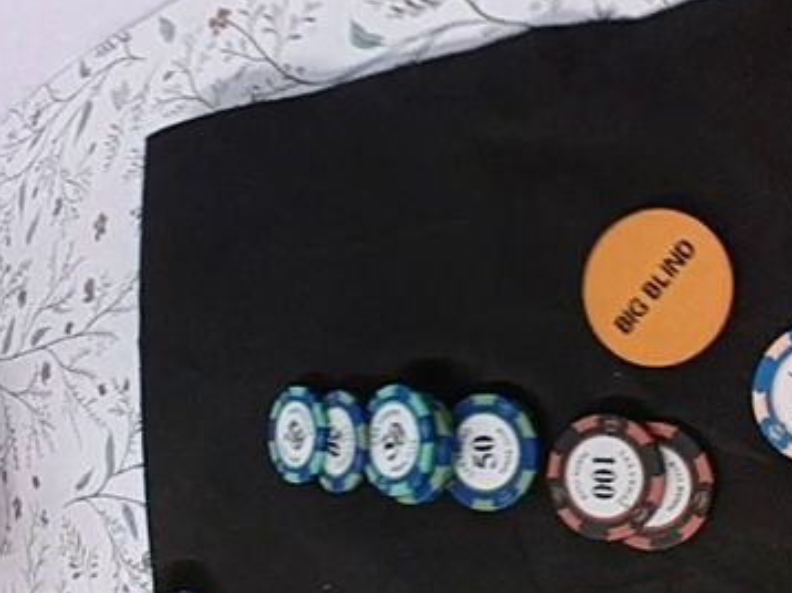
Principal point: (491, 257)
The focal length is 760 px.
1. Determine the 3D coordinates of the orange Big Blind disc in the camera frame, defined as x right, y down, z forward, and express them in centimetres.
[5.1, 1.1, 23.0]
